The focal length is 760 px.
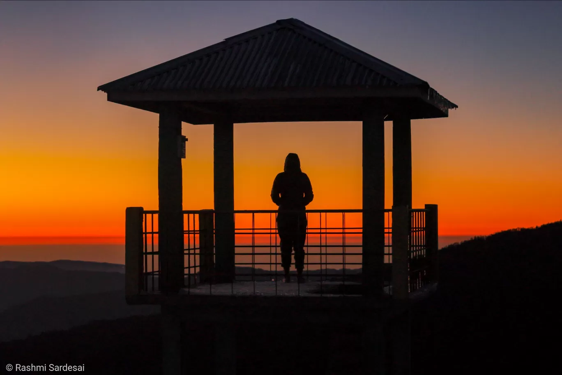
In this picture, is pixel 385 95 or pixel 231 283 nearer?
pixel 385 95

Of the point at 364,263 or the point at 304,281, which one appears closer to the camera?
the point at 364,263

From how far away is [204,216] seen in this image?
48.7 ft

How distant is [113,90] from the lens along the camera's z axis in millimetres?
12078

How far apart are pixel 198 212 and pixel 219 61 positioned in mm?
2497

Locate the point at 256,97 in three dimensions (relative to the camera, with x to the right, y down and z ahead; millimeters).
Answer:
(-381, -1382, 11602)

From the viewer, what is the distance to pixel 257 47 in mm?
12812

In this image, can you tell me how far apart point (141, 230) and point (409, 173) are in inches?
209

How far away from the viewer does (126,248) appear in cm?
1211

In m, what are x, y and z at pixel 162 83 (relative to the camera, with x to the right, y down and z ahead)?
(-1.88, -1.66, 12.07)

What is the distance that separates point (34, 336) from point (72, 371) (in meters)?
11.3

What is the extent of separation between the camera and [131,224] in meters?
12.1

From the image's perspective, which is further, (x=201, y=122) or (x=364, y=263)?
(x=201, y=122)

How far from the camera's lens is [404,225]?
1130 cm

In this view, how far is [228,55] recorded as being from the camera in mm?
12641

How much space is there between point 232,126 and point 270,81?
3.38m

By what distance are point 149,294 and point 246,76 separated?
3817 mm

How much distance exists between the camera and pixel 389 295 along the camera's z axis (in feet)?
37.9

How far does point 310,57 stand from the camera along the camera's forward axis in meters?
12.2

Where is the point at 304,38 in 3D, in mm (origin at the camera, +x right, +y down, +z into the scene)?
(401, -2526, 12844)

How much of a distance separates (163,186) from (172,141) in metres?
0.75
